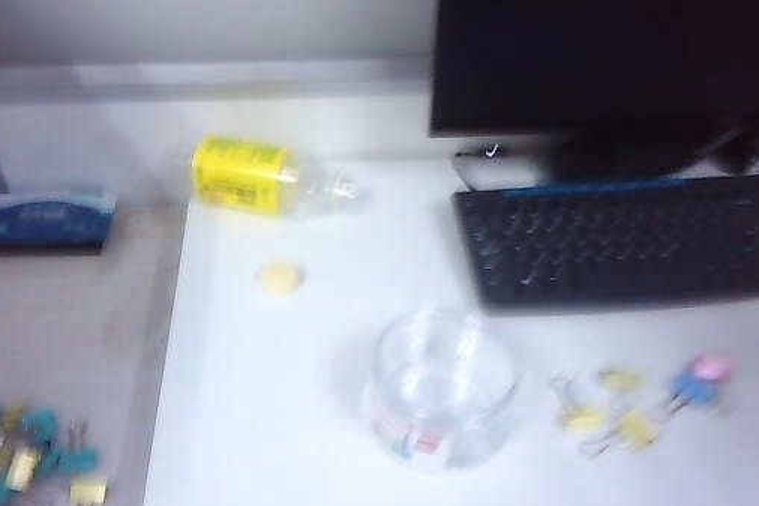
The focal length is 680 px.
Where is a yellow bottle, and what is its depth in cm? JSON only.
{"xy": [237, 174], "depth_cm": 63.4}
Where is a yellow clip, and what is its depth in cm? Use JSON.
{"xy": [635, 427], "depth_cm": 48.5}
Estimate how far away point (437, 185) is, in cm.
69.8
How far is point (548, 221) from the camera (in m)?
0.610
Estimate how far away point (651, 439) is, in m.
0.483
